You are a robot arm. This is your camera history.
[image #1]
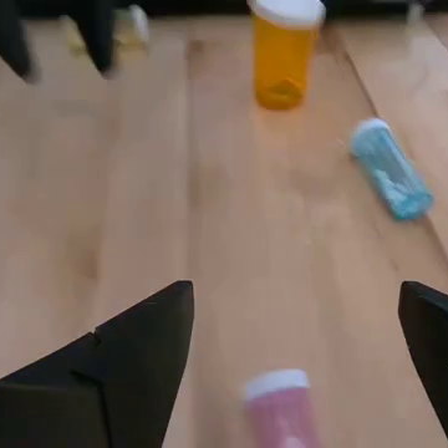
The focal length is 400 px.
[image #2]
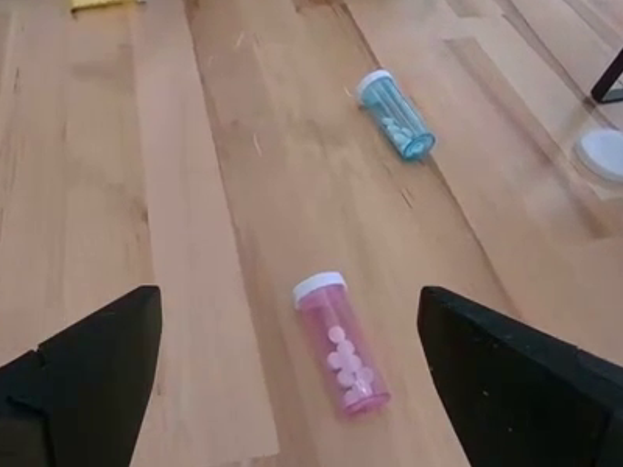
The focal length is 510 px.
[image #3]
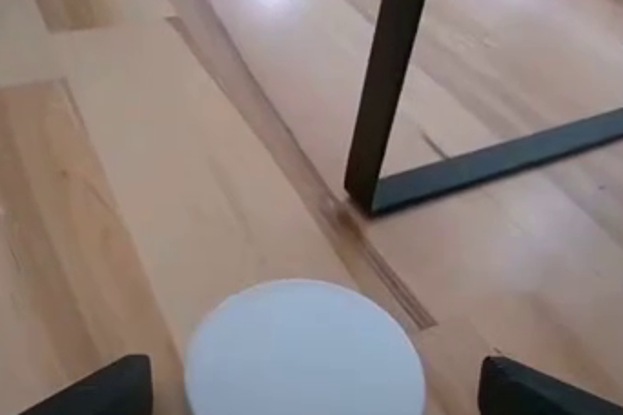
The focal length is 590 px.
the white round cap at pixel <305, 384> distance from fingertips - 0.6 cm.
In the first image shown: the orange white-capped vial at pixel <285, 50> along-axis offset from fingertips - 18.9 cm.
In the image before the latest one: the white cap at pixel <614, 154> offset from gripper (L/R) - 23.0 cm right.
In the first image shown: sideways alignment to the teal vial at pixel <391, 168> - 6.5 cm right.
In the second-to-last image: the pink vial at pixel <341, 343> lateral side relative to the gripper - Right.
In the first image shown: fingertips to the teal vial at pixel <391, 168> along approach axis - 14.0 cm.
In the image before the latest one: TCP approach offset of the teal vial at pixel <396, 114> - 23.9 cm.
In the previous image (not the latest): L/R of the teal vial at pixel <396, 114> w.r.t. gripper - Right.
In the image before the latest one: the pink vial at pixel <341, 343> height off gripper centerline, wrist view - 8.5 cm down.
